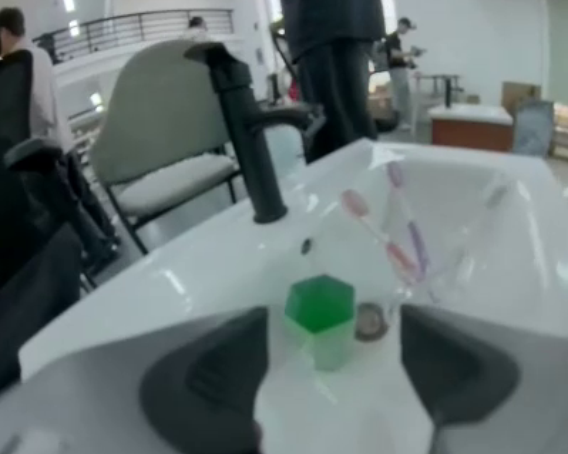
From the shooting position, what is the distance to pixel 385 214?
13.92 inches

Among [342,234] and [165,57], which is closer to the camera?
[342,234]

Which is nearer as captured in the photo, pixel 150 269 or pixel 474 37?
pixel 150 269

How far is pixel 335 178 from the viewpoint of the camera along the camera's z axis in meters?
0.33

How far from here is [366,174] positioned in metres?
0.32

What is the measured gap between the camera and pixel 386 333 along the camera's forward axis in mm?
231

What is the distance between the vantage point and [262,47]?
14.003 feet

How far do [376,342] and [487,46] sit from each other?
13.215 ft

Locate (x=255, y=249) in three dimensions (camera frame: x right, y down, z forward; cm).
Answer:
(-3.0, 2.4, 23.1)

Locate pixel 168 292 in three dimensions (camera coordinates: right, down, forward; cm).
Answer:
(-11.0, 6.3, 19.9)

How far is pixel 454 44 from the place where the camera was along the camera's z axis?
6.115ft

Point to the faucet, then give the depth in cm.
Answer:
(238,137), 21.2 cm

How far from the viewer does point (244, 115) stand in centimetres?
20.0

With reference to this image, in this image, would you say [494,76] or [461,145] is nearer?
[461,145]

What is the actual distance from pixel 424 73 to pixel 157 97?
387.3cm

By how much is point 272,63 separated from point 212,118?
16.995 ft

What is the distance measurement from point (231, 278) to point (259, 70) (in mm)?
5970

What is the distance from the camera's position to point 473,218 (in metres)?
0.28
